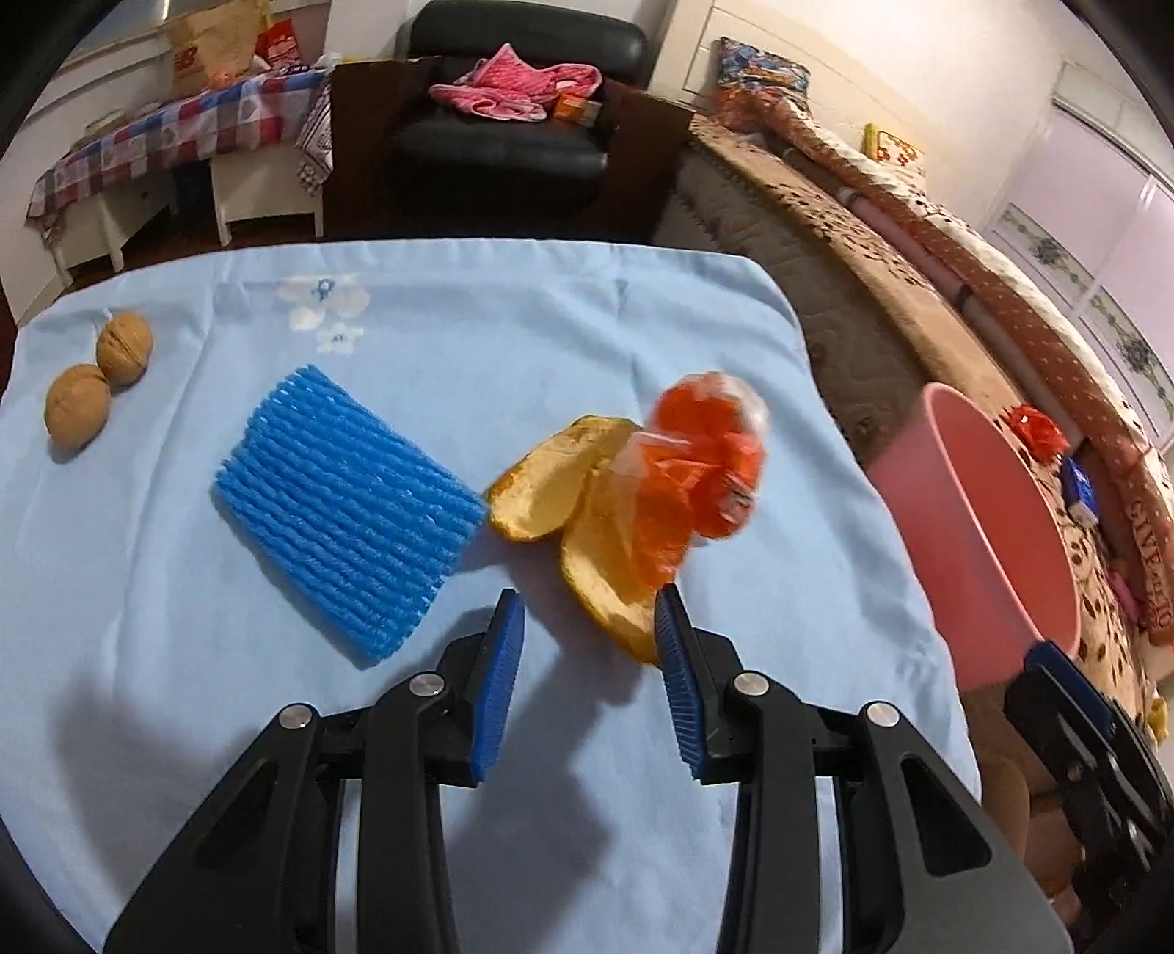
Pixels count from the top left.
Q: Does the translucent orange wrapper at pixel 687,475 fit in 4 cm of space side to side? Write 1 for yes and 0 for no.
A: 0
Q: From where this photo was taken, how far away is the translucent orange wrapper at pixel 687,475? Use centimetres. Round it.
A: Around 12 cm.
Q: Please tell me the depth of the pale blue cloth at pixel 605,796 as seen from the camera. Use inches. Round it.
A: 4 in or so.
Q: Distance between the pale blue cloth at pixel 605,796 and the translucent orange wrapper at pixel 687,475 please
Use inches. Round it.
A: Somewhere around 4 in.
